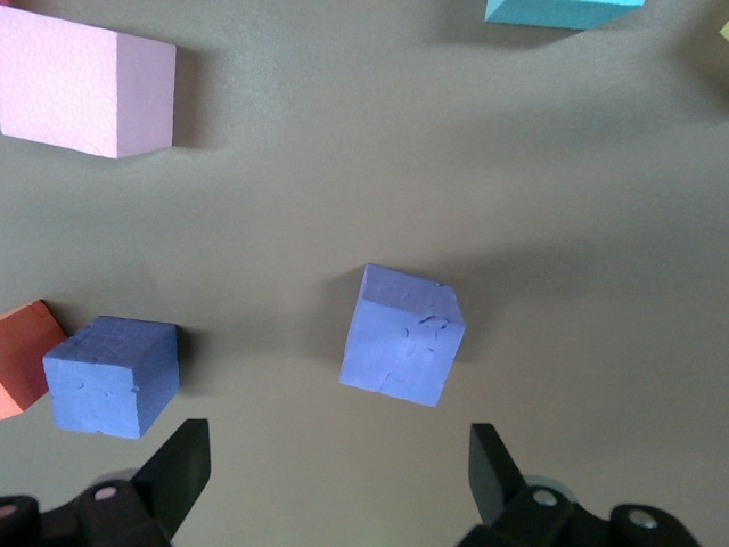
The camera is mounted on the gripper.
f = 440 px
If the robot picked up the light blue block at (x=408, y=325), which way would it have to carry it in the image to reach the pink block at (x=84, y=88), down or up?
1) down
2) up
2
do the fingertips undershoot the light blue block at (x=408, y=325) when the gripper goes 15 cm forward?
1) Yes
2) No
2
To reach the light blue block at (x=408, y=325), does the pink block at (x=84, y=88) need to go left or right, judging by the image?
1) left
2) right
2
